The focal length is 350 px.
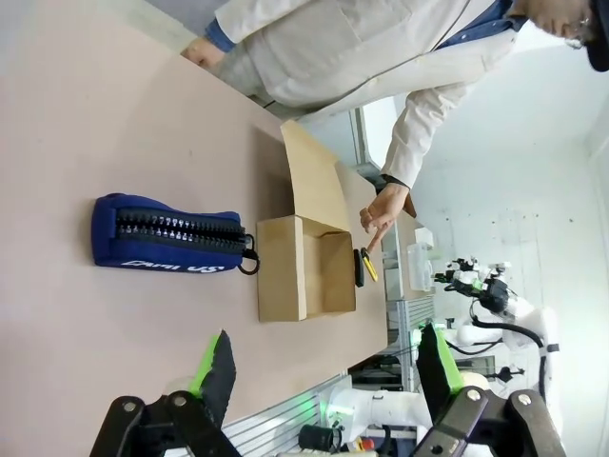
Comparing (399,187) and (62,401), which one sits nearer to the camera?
(62,401)

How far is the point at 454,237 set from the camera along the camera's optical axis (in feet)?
10.476

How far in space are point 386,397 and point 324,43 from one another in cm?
97.1

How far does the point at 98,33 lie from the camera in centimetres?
36.6

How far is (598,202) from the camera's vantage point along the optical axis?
244.1cm

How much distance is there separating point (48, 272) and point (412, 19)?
2.341ft

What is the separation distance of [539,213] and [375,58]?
117.40 inches

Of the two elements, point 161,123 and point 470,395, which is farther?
point 161,123

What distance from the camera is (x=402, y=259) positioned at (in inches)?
79.77

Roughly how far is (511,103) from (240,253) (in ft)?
8.784

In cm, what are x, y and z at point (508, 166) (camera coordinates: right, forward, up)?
(199.5, 293.8, 66.5)

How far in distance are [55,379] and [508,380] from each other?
244.1 cm

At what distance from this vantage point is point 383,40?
0.604 metres

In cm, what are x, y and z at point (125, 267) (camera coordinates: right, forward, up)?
(-22.1, 38.1, -4.1)

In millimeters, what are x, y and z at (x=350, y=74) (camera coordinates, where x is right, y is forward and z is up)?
(99, 696, 348)

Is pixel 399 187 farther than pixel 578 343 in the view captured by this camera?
No

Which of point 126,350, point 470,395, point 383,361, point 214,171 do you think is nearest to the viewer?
point 470,395

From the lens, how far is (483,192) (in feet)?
10.047

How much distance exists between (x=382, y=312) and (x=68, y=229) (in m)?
1.015

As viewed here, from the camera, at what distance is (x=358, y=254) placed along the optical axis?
96.8 cm

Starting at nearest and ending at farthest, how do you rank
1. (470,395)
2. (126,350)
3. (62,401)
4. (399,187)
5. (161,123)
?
(470,395), (62,401), (126,350), (161,123), (399,187)

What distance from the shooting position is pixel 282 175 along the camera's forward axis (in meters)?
0.733

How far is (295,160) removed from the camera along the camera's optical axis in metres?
0.640
